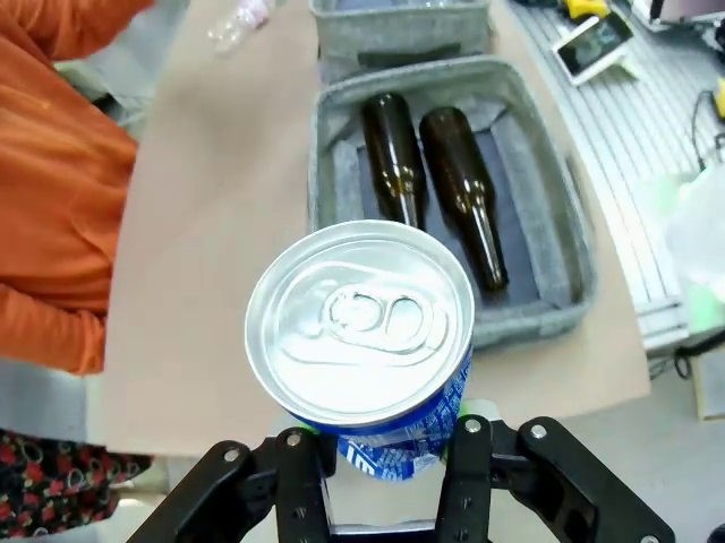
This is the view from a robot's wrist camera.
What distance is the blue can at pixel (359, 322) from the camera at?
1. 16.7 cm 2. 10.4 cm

2

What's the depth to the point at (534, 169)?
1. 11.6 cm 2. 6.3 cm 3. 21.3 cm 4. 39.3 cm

4

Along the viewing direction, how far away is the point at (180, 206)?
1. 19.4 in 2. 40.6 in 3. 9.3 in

1

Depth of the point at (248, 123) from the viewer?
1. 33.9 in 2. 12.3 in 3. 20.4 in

3

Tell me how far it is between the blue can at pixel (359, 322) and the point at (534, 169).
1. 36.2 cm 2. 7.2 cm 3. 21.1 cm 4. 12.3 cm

1

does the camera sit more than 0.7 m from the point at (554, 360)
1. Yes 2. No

2

